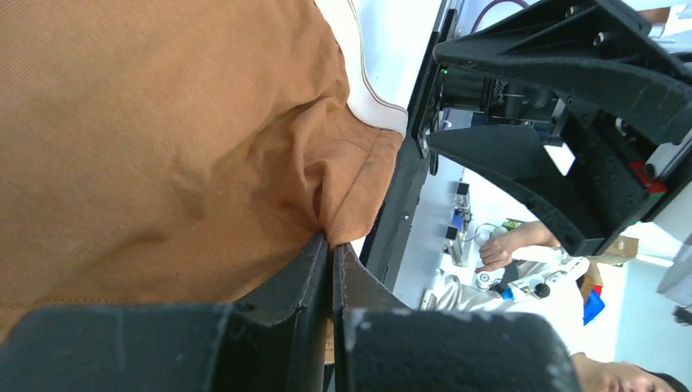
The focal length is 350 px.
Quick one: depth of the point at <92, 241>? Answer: 11.6cm
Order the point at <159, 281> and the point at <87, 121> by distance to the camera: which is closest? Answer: the point at <87, 121>
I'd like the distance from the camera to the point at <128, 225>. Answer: 12.6cm
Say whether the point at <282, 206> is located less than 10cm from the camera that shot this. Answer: no
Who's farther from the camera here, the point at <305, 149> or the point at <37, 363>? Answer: the point at <305, 149>
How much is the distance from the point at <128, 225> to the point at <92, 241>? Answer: 1.2cm
